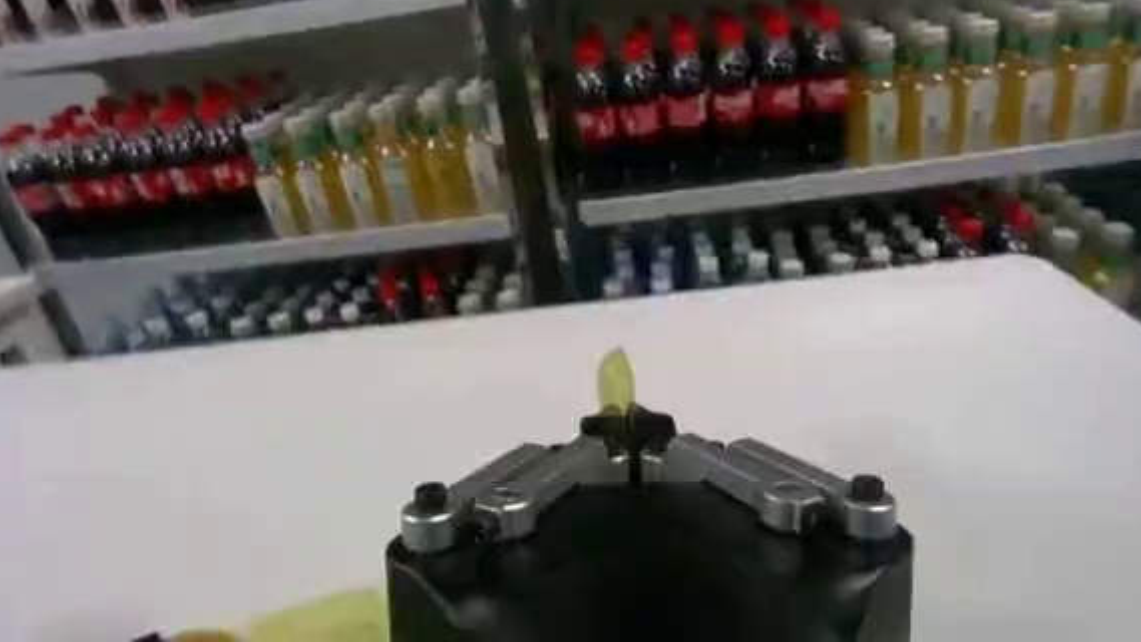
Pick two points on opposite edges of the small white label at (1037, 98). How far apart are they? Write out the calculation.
Real size ≈ 10.5 cm
Edge pixels: (1034, 142), (1040, 70)
Size in the image = √((1040 - 1034)² + (142 - 70)²) = 72 px
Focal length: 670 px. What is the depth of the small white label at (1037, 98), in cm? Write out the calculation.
Depth = focal length · real size / size in the image = 670 · 10.5 / 72 = 97.7 cm
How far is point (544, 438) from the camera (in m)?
0.425
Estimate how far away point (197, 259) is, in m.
1.127
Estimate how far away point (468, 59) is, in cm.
126.9
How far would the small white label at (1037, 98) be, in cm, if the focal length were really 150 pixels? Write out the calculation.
Depth = focal length · real size / size in the image = 150 · 10.5 / 72 = 21.9 cm
